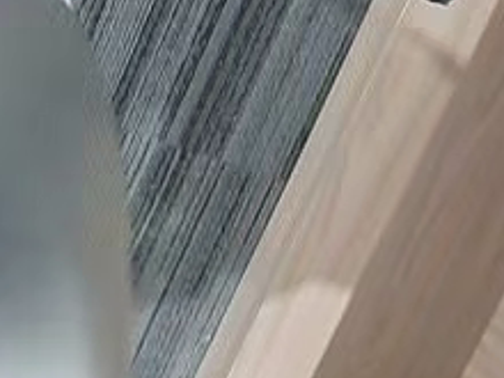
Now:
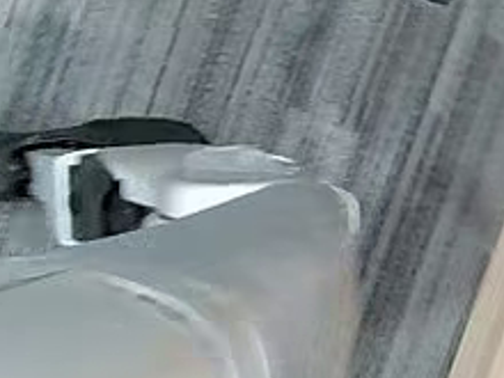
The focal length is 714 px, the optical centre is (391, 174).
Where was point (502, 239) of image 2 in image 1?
[364, 20]
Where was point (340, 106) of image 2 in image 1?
out of view
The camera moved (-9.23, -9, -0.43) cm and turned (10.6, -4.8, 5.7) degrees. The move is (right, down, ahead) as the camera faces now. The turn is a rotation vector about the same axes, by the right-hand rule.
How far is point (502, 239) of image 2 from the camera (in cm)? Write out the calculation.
Match in image 1: (364, 20)
Lens distortion: small
Corrected for the turn = (364, 20) rotated by (-10.6, 4.8, -5.7) degrees = (416, 155)
Parallax in x = 416 - 502 = -86 px
Pixels from centre = 416 - 391 = 25 px
Depth = (focal length * move right - pixels from centre * move ahead) / parallax = (714 * (-9.23) - 25 * (-0.43)) / (-86) = (-6590.22 - (-10.75)) / (-86) = -6579.47 / (-86) = 76.5 cm
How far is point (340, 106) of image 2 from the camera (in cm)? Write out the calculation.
Match in image 1: out of view, so can't triangulate
Estimated depth: about 67.7 cm
